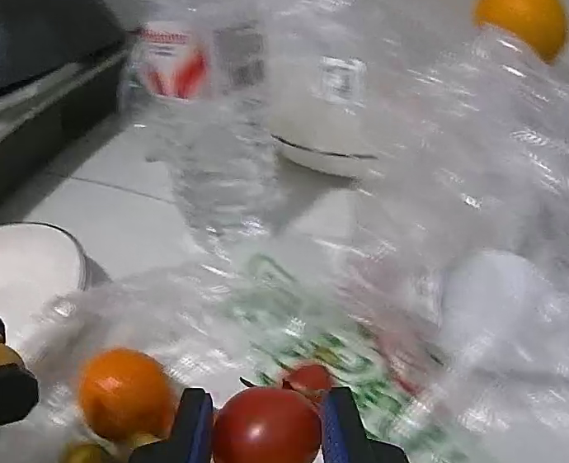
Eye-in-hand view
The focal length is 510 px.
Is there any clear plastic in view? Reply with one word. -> Yes
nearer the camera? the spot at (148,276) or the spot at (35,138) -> The spot at (148,276).
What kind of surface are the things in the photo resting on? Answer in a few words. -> A white tiled surface
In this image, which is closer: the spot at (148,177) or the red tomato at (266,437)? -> The red tomato at (266,437).
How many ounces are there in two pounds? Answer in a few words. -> 32 ounces
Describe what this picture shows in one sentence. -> A gripper's dark fingers are around a red tomato, with orange fruit, crumpled clear plastic bags and a clear plastic bottle nearby on a white surface.
